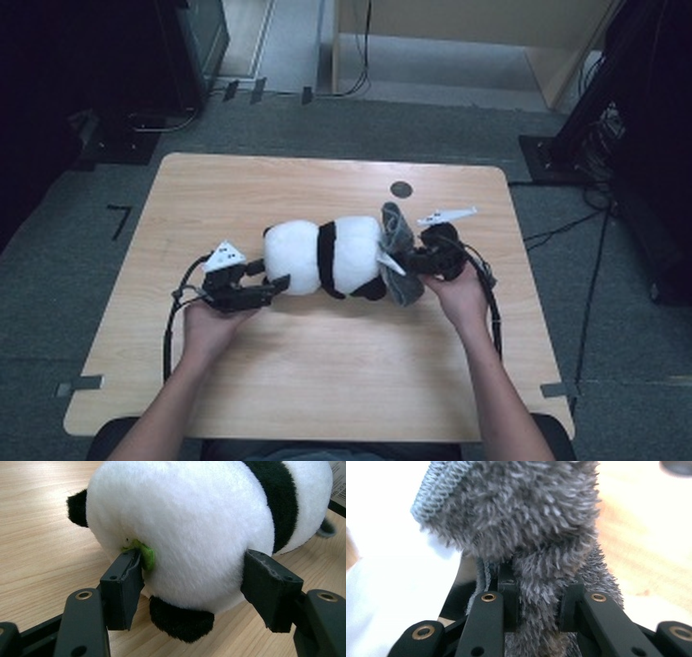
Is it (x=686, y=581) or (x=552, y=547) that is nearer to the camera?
(x=552, y=547)

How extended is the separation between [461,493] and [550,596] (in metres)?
0.061

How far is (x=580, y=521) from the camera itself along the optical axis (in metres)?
0.073

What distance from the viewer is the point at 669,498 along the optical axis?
19.3 cm

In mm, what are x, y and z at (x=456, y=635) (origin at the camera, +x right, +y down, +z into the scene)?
(-23, 29, 66)

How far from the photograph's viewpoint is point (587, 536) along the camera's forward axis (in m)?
0.076

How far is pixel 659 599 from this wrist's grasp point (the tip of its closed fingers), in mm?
123

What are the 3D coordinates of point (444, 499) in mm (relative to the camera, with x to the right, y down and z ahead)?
(-34, -27, 81)

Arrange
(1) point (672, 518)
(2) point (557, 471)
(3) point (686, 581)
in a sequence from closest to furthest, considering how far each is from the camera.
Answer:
(2) point (557, 471)
(3) point (686, 581)
(1) point (672, 518)

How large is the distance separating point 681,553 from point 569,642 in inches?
6.21

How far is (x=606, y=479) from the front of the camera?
0.724 feet

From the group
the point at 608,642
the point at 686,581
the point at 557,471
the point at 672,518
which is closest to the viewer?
the point at 608,642

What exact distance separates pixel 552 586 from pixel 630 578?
0.123 meters

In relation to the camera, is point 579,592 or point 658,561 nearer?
point 579,592

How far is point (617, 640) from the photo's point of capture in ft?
0.163

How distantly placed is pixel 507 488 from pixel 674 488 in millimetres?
220

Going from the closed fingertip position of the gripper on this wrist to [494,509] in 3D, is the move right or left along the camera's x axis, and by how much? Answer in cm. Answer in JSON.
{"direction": "left", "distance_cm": 2.0}

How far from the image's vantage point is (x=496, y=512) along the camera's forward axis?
79 mm

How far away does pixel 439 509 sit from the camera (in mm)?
83

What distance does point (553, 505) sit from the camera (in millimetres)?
73

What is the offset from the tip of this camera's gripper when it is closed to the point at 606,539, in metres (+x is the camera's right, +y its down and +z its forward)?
(0.084, -0.027, 0.073)

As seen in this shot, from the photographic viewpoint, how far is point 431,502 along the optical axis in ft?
0.271

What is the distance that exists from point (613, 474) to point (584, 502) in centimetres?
19.5

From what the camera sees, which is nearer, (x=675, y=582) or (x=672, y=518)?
(x=675, y=582)

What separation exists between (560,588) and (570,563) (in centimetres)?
1.2

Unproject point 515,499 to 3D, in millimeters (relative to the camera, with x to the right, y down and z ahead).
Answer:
(-1, -25, 76)

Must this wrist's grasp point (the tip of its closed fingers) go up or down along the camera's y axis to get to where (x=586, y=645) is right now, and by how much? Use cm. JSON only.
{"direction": "down", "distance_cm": 2.6}
